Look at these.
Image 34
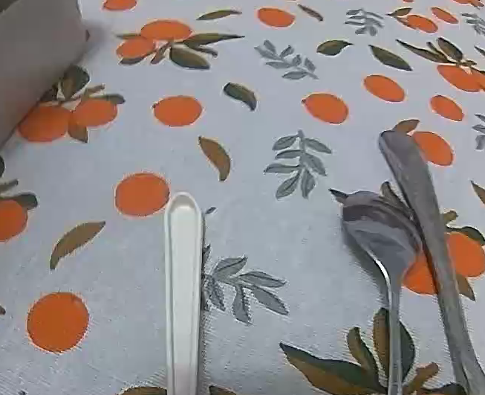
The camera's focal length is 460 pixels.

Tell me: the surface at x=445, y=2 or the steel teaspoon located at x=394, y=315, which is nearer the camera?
the steel teaspoon located at x=394, y=315
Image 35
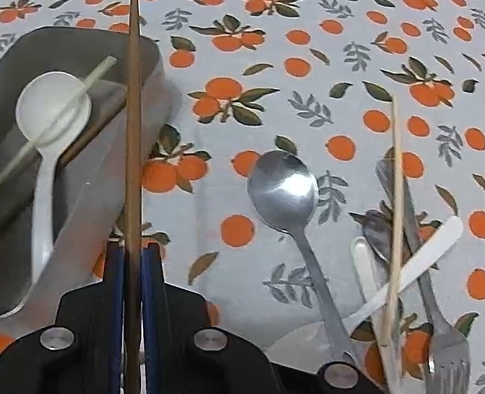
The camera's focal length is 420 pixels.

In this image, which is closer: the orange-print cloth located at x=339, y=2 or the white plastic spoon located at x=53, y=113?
the white plastic spoon
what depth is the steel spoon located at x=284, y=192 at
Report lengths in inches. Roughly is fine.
10 inches
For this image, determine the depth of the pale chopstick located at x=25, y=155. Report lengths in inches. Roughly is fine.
10 inches
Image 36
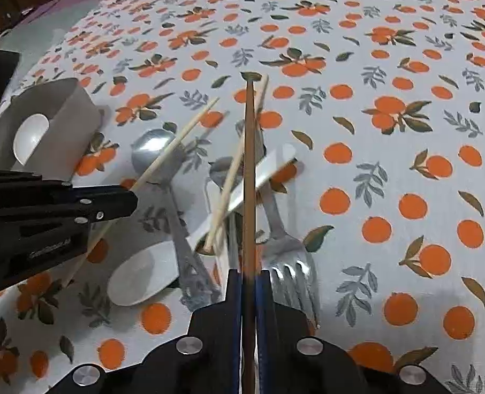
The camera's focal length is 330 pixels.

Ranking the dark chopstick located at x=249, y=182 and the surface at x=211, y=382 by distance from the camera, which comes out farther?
the dark chopstick located at x=249, y=182
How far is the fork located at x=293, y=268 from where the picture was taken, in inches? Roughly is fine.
7 inches
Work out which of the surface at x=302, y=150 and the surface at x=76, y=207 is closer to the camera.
the surface at x=76, y=207
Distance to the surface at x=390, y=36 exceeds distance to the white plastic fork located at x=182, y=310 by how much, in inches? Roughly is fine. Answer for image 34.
5 inches
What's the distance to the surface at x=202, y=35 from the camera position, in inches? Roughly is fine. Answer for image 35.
14 inches
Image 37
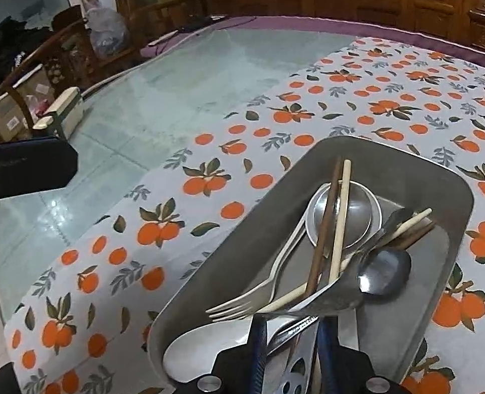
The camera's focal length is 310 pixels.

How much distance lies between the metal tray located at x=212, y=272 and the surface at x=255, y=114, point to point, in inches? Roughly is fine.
10 inches
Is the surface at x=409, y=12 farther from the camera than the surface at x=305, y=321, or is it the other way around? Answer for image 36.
the surface at x=409, y=12
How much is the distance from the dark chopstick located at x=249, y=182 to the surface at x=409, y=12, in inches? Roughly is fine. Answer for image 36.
15 inches
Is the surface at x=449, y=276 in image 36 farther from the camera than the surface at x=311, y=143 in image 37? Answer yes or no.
no
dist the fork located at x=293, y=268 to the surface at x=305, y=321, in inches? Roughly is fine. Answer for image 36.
3 inches
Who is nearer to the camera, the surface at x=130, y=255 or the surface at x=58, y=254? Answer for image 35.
the surface at x=130, y=255
